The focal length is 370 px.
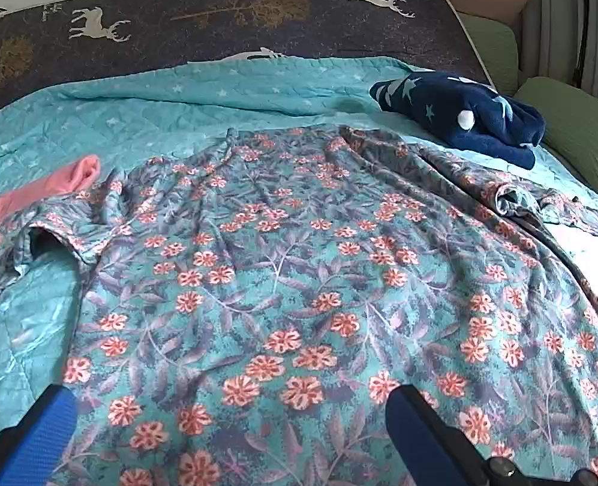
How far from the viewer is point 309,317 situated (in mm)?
225

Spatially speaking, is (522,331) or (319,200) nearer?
(522,331)

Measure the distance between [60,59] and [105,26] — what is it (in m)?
0.186

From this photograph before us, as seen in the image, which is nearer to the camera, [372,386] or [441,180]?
[372,386]

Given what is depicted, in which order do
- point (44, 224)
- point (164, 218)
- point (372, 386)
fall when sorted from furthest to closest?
point (164, 218), point (44, 224), point (372, 386)

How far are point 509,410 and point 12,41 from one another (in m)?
1.535

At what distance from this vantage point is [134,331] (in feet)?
0.689

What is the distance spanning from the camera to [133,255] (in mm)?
275

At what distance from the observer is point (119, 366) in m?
0.183

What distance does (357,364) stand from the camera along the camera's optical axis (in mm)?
193

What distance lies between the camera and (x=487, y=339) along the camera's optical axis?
0.674ft

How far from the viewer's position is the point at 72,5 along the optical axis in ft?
3.076

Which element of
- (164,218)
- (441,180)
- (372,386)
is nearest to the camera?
(372,386)

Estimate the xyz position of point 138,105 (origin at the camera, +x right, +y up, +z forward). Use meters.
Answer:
(-0.381, 0.354, 0.812)

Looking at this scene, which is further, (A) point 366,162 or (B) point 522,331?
(A) point 366,162

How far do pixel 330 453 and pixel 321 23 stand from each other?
120.6 cm

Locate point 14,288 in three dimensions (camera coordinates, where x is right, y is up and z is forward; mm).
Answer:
(-271, -37, 277)

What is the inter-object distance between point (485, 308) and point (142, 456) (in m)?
0.225

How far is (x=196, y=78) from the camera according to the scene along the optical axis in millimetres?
845

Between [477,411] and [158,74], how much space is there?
3.245 ft

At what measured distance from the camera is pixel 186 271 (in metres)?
0.255

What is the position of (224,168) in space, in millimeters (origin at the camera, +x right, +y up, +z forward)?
(-82, 84, 405)

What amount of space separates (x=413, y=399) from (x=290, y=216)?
23.8cm
